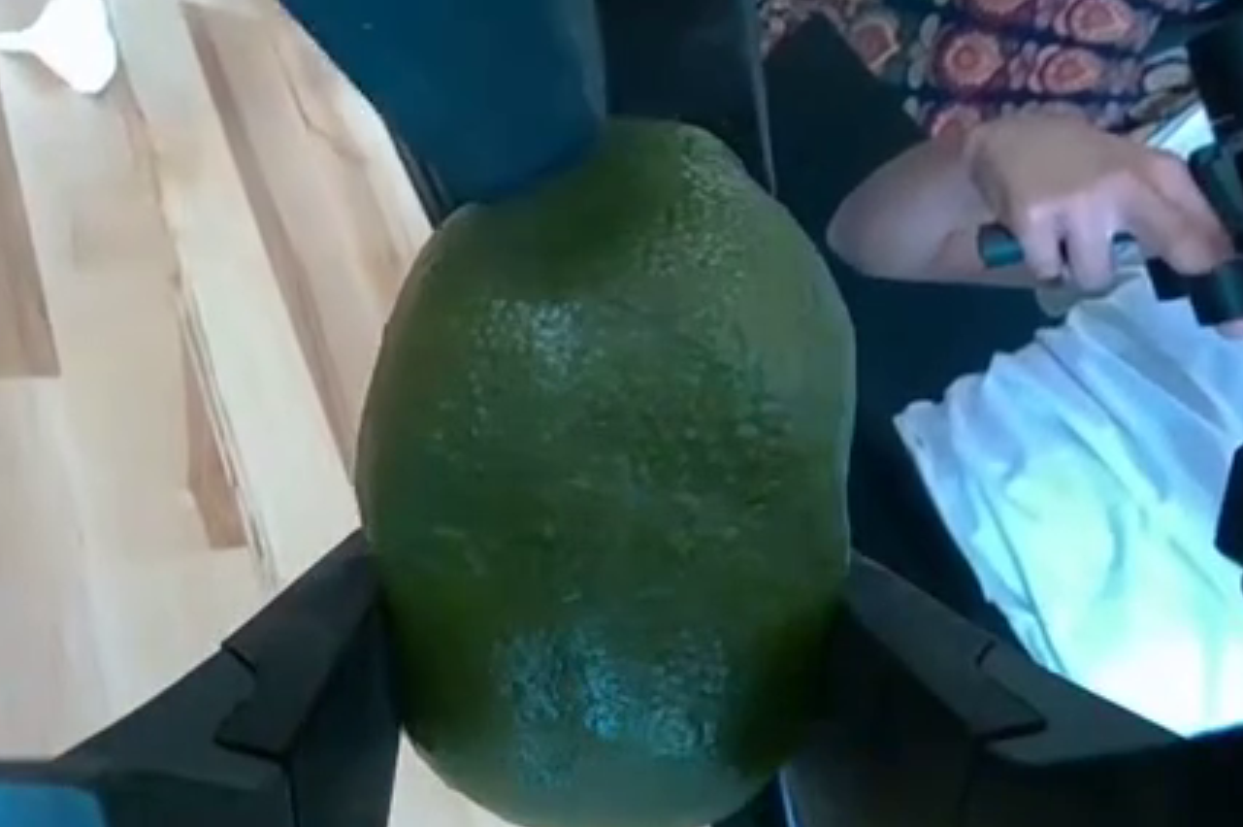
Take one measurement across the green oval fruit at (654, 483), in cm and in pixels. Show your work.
True span ≈ 4.4 cm
Edge pixels: (359, 483), (842, 483)
Span in pixels = 842 - 359 = 483 px
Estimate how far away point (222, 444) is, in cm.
30.7
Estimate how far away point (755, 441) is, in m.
0.079
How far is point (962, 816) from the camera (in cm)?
6.3
